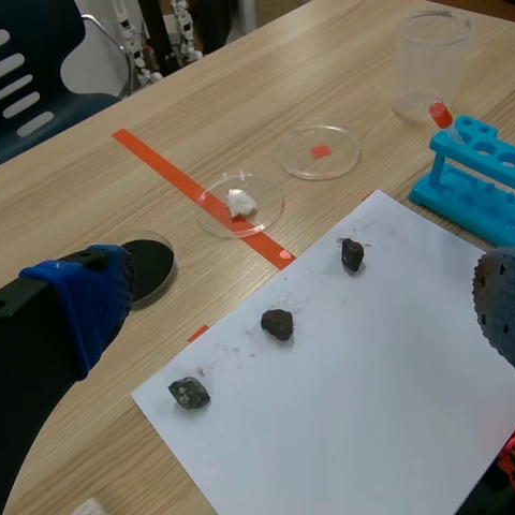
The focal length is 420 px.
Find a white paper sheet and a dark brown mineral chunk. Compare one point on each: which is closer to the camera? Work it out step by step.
White paper sheet: at (383, 413), depth: about 29.3 cm
Dark brown mineral chunk: at (276, 321), depth: about 32.9 cm
Compare the depths: 29.3 < 32.9
Closer to the camera: white paper sheet
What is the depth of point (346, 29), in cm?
65.3
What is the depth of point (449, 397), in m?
0.29
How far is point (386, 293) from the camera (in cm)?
35.3
